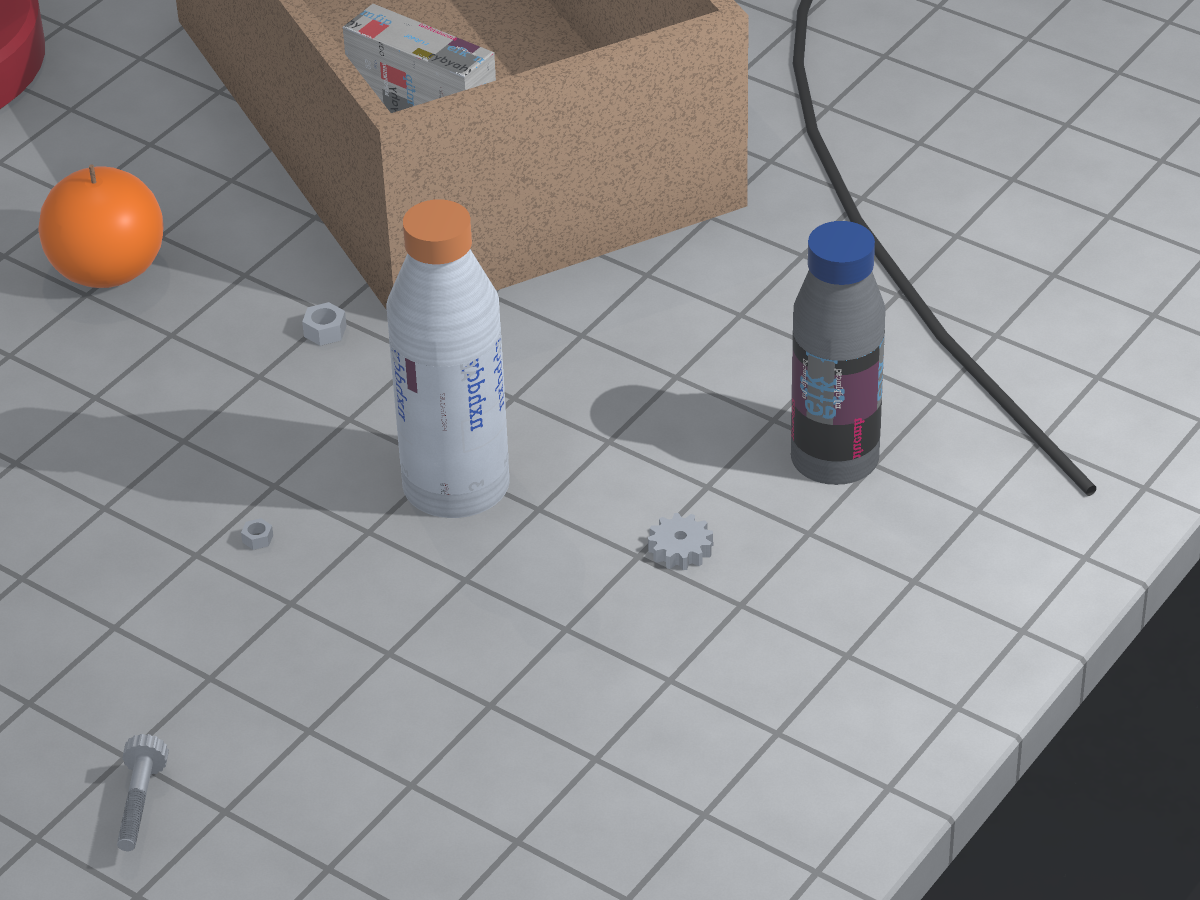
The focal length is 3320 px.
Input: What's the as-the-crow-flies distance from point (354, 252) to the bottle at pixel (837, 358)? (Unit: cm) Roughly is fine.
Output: 30
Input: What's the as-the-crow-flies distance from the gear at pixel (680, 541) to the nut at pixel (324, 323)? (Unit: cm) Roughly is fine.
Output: 24
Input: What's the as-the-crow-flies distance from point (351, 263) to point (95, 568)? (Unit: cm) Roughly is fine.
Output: 25
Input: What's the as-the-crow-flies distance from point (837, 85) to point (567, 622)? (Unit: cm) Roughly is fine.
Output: 43
